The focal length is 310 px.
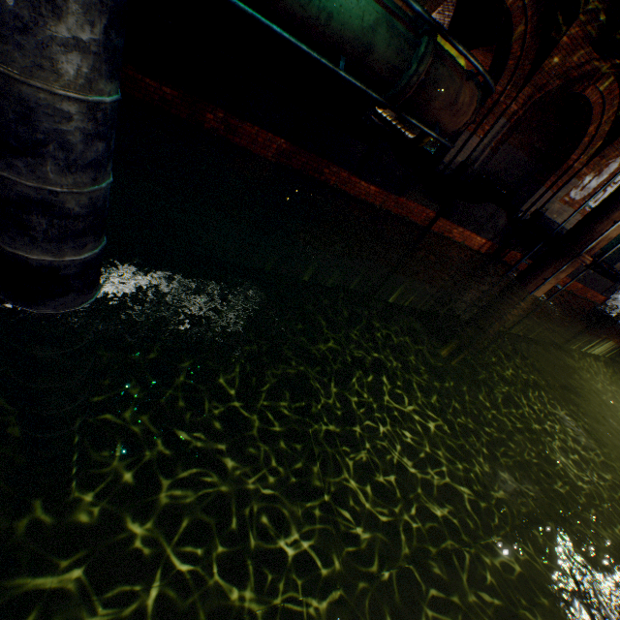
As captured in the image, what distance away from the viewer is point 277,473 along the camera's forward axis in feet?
21.1

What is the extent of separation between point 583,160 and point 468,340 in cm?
816

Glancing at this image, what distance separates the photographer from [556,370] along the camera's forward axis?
17.3 meters

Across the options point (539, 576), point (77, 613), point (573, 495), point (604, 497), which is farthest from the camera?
point (604, 497)

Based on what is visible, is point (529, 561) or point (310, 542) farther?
point (529, 561)

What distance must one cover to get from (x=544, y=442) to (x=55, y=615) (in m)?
14.7

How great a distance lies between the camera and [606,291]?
14.9 m

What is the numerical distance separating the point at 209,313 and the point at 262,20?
236 inches

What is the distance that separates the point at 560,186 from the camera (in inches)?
493

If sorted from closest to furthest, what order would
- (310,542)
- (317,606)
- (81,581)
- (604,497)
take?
1. (81,581)
2. (317,606)
3. (310,542)
4. (604,497)

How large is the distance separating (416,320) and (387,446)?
5.69 meters

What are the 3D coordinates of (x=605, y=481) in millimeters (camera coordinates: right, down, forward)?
(11576, 6726, 12125)

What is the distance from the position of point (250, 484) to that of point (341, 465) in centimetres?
221

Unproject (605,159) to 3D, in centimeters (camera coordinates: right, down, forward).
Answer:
(1117, -568, 1170)

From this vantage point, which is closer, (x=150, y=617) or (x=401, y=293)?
(x=150, y=617)

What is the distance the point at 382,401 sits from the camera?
9.47 metres

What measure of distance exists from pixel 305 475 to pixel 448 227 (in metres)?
8.25

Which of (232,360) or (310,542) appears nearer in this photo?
(310,542)

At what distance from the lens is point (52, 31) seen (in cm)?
129

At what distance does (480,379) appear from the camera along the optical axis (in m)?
13.0

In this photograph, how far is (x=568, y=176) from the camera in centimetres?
1221

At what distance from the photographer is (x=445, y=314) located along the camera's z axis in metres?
13.6

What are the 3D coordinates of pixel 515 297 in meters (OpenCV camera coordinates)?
(6.95, -0.41, 10.46)
